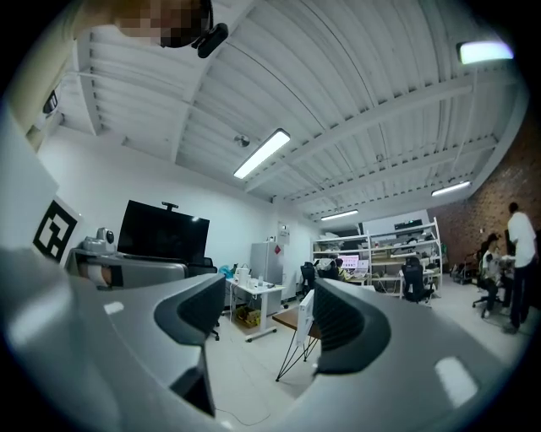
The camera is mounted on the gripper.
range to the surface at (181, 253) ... 159.4cm
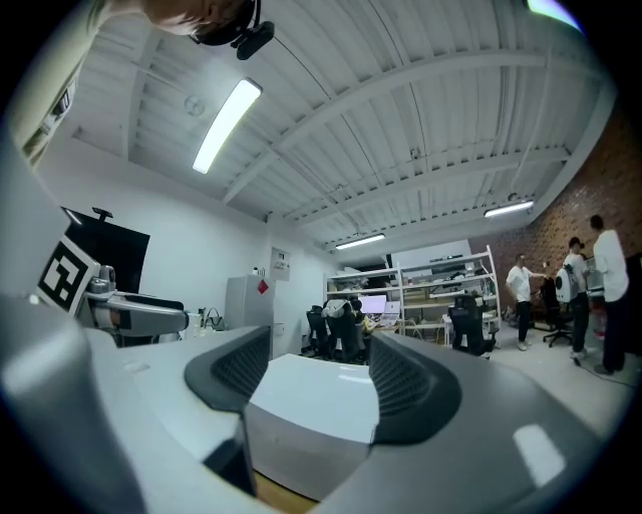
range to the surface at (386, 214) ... 341.6cm
